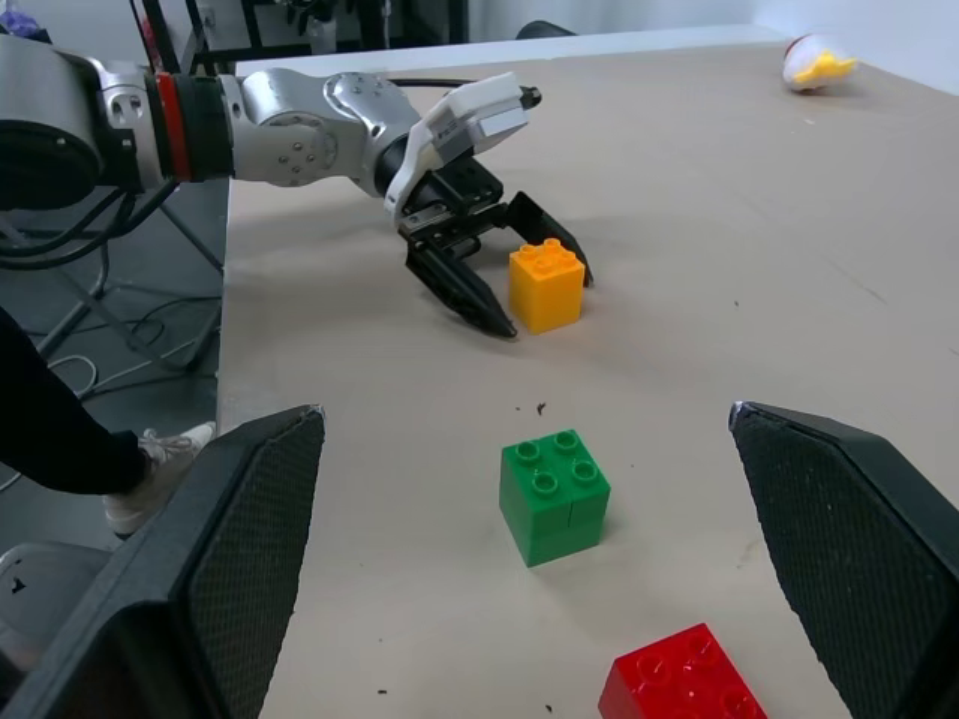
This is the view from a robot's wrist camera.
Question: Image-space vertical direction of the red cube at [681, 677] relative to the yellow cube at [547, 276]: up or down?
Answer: Down.

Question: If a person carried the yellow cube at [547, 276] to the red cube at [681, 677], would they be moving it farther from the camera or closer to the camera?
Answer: Closer.

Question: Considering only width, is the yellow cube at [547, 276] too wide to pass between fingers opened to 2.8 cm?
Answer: Yes.

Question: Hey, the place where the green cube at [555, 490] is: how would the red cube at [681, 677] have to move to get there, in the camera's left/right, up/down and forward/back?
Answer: 2.7 cm to the left, 4.0 cm up, 4.5 cm forward.

